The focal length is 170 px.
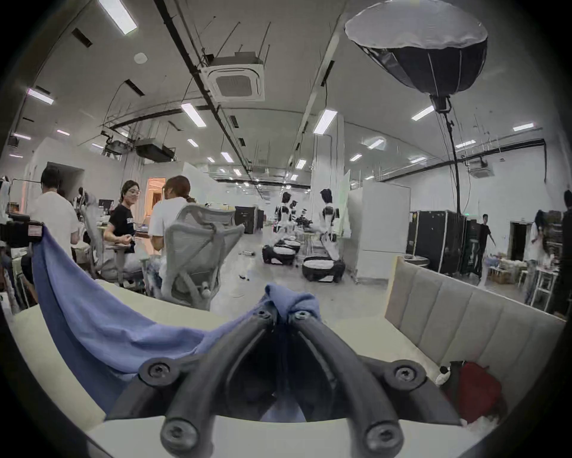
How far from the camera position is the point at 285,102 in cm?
467.4

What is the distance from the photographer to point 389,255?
103.21 inches

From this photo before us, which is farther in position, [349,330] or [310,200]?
[310,200]

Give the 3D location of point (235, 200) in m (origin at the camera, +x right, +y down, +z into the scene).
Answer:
(-2.446, -1.356, 7.831)

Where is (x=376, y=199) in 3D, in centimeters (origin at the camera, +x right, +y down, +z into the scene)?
(151.8, -50.2, 257.9)

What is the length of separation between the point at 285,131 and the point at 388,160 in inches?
181.55

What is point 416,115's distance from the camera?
375.3cm

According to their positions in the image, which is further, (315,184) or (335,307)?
(315,184)

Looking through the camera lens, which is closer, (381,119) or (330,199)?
(330,199)

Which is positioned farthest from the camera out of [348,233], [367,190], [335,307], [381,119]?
[381,119]

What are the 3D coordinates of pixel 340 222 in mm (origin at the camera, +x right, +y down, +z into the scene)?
(1044, -130, 3120)

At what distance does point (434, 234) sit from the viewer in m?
2.73

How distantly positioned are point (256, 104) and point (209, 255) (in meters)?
6.04

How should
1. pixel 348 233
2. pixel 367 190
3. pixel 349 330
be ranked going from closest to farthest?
pixel 349 330
pixel 367 190
pixel 348 233

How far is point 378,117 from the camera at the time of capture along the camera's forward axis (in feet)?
15.16

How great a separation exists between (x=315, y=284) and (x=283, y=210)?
1596 millimetres

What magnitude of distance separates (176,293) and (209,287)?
8.80 inches

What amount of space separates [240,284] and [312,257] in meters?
1.30

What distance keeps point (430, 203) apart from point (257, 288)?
6.84m

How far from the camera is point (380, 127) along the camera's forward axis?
17.172 feet

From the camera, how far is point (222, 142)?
616.3 centimetres

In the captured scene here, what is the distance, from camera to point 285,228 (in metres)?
3.51

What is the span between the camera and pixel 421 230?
10.329ft
